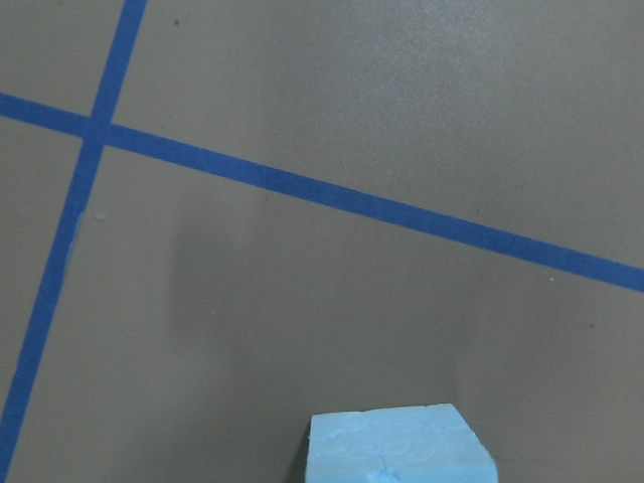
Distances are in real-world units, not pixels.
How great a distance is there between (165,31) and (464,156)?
0.144 meters

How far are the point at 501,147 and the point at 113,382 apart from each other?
0.201 metres

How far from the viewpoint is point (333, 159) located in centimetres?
20.6

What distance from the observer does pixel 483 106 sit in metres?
0.206

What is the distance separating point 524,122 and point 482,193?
37 millimetres

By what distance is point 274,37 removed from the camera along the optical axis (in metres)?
0.206

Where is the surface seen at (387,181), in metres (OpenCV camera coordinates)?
(0.029, -0.026, 0.206)

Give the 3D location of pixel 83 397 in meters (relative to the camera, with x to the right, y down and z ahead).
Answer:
(-0.106, 0.070, 0.205)

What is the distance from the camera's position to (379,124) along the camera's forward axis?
0.675ft

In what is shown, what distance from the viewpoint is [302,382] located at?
0.205 m

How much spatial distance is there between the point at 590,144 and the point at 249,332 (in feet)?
0.567

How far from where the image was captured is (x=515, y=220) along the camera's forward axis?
0.674 feet

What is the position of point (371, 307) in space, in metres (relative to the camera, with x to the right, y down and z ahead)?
(0.022, 0.030, 0.205)

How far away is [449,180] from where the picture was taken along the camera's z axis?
20.6 cm

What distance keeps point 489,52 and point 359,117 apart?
64 mm

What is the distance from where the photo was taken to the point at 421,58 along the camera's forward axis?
206mm

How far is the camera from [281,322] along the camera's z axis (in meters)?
0.205

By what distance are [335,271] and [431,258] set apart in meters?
0.043
